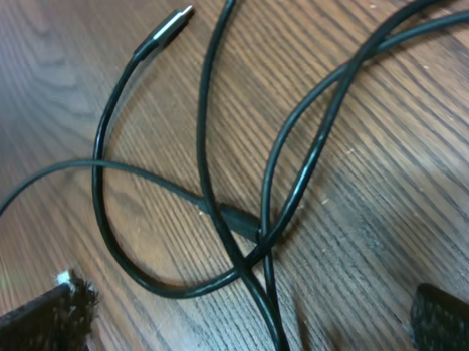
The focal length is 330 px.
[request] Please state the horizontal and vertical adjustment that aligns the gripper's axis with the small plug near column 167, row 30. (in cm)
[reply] To line the gripper up with the small plug near column 167, row 30, it should move 5.2 cm to the left and 7.1 cm up.
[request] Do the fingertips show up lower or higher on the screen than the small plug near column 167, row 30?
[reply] In the image, the fingertips appear lower than the small plug near column 167, row 30.
